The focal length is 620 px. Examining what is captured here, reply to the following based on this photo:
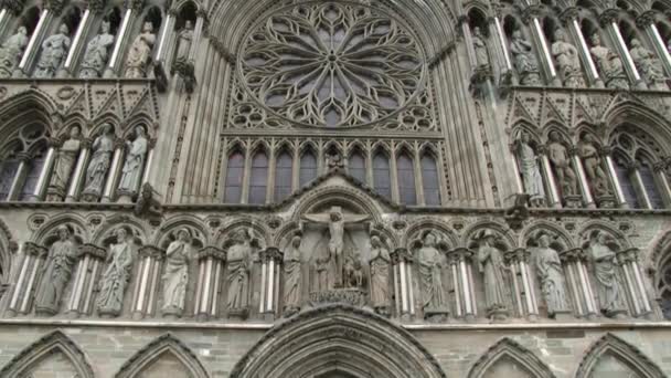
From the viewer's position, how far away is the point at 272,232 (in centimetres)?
1187

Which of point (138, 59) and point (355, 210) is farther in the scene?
point (138, 59)

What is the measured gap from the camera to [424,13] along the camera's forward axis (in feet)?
58.0

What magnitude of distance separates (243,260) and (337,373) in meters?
2.62

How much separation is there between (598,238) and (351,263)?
4.89 meters

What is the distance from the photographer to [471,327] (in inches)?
417

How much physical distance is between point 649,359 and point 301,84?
10.4m

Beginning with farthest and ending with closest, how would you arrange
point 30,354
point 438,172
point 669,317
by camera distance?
point 438,172, point 669,317, point 30,354

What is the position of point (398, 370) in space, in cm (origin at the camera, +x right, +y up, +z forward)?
(106, -302, 1035)

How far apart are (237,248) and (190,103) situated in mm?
4516

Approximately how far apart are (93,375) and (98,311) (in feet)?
3.89

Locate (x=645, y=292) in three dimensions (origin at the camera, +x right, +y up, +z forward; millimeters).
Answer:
(5619, -1873, 11281)

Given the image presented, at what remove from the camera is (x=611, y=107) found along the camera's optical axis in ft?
48.3

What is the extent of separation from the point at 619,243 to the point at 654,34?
810 centimetres

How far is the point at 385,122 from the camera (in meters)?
15.5

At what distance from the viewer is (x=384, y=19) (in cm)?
1819

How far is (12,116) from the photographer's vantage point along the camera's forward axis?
1447cm

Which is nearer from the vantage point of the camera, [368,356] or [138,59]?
[368,356]

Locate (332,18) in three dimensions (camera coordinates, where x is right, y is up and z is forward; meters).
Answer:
(-0.08, 5.02, 18.28)

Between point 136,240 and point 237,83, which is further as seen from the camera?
point 237,83

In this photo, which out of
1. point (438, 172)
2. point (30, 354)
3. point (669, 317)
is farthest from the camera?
point (438, 172)

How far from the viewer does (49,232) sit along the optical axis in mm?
11828

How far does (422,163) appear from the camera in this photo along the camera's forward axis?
14.8 m
